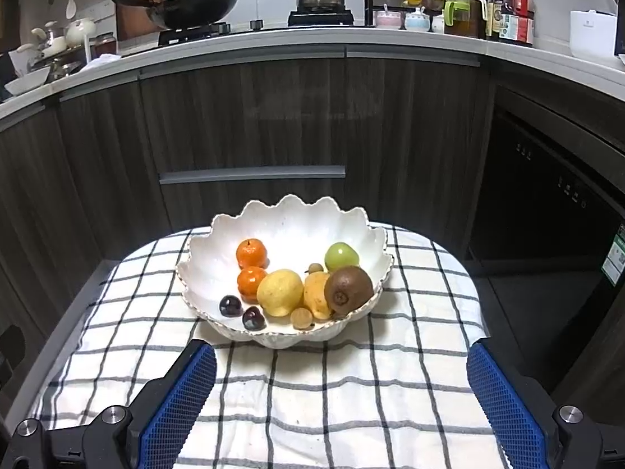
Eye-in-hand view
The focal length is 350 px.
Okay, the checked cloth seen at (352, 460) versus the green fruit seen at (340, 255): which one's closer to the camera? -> The checked cloth, I think.
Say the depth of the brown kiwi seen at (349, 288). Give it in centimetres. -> Looks like 37.3 centimetres.
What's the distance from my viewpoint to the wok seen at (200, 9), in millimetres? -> It's about 844 millimetres away.
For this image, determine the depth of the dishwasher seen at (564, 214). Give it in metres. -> The depth is 0.535 metres.
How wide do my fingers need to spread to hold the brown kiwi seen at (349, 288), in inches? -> Just about 2.1 inches.
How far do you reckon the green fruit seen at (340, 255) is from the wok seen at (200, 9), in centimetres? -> I'd say 95.6 centimetres.
